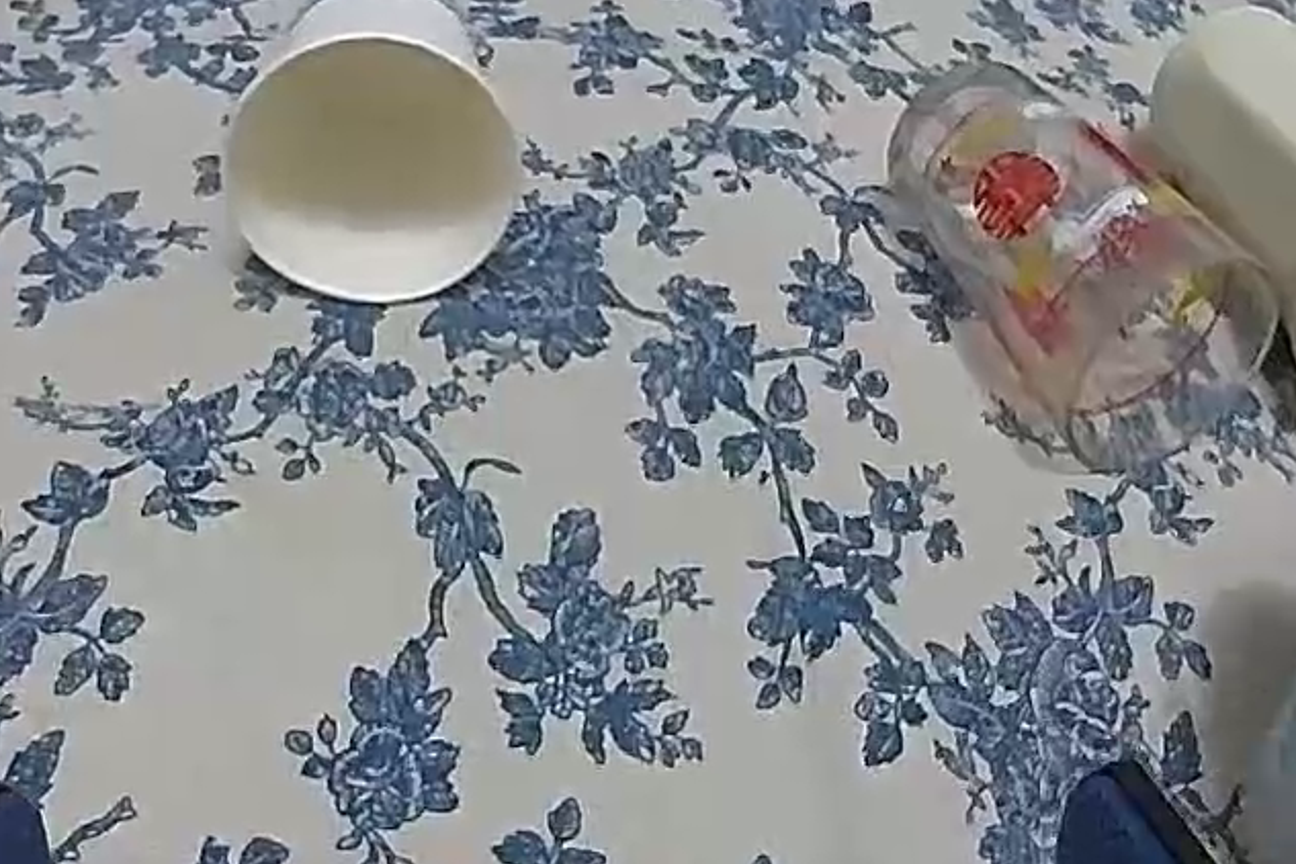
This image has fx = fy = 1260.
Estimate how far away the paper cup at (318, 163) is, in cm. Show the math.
True size ≈ 6.9 cm
Edges: (225, 205), (490, 86)
Apparent size = √((490 - 225)² + (205 - 86)²) = 290 px
Depth = focal length · true size / apparent size = 1260 · 6.9 / 290 = 30.0 cm
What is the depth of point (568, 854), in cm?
21.6
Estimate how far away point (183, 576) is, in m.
0.248
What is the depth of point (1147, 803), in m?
0.100
